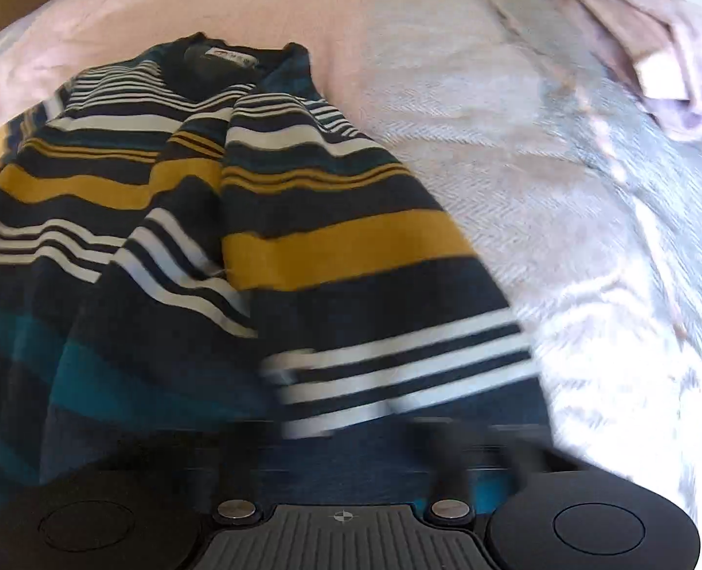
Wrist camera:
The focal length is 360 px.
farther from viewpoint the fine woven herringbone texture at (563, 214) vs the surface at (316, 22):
The surface at (316, 22).
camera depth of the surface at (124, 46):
0.393 m.
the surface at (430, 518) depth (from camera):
0.054 m.
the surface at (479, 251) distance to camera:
0.254 m.
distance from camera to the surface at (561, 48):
0.450 m.
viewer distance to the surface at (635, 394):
0.200 m.
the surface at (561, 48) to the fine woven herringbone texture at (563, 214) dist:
0.429 m.
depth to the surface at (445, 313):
0.191 m.
